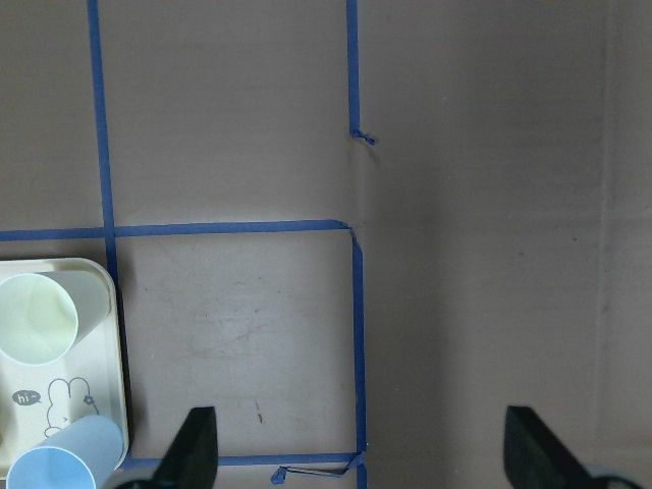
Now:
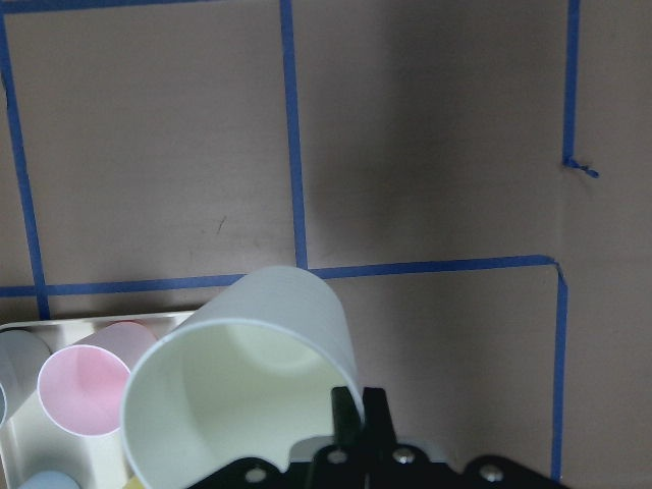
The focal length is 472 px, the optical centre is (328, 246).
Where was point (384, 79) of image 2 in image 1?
[182, 51]
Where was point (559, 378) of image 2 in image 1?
[358, 341]
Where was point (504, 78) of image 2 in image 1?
[292, 54]
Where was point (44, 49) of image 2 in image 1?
out of view
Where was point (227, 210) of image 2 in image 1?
[39, 167]
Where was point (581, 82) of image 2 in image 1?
[363, 58]
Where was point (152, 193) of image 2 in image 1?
out of view
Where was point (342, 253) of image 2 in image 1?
[147, 211]
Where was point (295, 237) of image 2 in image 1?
[103, 195]
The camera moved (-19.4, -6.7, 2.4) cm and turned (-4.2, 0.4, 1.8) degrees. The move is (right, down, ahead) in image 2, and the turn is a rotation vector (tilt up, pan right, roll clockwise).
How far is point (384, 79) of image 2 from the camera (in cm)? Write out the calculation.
Same point in image 1: (182, 51)
Lens distortion: small
With the camera's turn undone = (182, 51) rotated by (4.2, -0.4, -1.8) degrees = (167, 14)
Parallax in x = 167 − 384 = -217 px
Pixels from centre = 167 − 328 = -161 px
Depth = (focal length × move right − pixels from centre × move ahead) / parallax = (472 × (-19.4) − (-161) × 2.4) / (-217) = (-9156.8 − (-386.4)) / (-217) = -8770.4 / (-217) = 40.4 cm
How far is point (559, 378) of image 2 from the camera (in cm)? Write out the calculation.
Same point in image 1: (358, 341)
Lens distortion: small
With the camera's turn undone = (358, 341) rotated by (4.2, -0.4, -1.8) degrees = (357, 305)
Parallax in x = 357 − 559 = -202 px
Pixels from centre = 357 − 328 = 29 px
Depth = (focal length × move right − pixels from centre × move ahead) / parallax = (472 × (-19.4) − 29 × 2.4) / (-202) = (-9156.8 − 69.6) / (-202) = -9226.4 / (-202) = 45.7 cm
